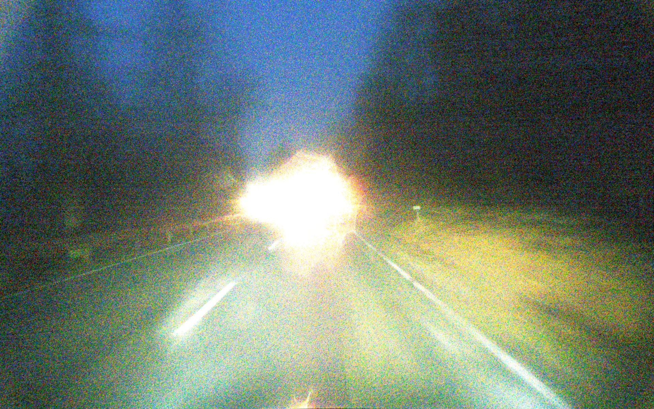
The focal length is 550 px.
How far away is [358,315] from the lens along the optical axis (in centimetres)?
778

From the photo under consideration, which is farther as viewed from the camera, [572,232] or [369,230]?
[369,230]

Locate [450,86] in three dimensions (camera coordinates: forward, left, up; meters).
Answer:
(23.14, -4.95, 4.61)

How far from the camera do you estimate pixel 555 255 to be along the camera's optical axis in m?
10.2

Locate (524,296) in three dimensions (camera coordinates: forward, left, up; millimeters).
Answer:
(8530, -2976, -1412)

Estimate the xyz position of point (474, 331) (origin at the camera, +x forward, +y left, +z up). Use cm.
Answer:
(683, -177, -154)

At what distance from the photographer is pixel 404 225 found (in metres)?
26.1

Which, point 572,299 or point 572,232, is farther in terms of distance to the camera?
point 572,232

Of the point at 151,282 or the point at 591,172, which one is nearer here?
the point at 151,282

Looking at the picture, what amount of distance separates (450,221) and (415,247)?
4.95 meters

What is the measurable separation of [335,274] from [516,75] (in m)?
11.3

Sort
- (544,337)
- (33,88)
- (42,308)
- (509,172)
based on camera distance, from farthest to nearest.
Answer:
1. (509,172)
2. (33,88)
3. (42,308)
4. (544,337)

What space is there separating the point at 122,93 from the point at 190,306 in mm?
19266

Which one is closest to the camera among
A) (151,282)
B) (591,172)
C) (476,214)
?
(151,282)

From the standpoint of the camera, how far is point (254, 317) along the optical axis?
7.57 meters

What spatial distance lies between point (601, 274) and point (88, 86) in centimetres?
2166

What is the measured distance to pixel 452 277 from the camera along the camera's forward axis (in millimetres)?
10768

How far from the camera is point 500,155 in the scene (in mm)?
24989

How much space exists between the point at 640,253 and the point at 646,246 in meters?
0.50

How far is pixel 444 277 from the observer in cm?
1034

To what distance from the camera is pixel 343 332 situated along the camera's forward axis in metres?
6.71

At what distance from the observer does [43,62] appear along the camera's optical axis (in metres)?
19.4

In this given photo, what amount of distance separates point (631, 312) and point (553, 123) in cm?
1205
